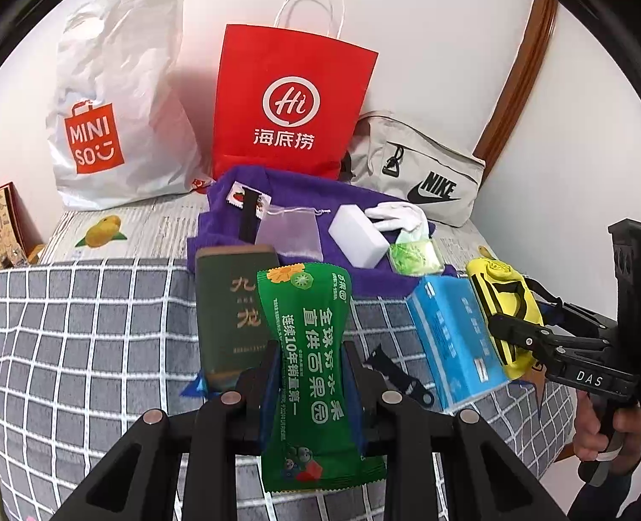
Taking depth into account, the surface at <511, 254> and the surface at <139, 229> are 86 cm apart.
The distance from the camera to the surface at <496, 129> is 56 cm.
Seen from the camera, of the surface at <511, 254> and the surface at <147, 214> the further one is the surface at <511, 254>.
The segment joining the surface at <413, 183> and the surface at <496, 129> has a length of 43 cm.
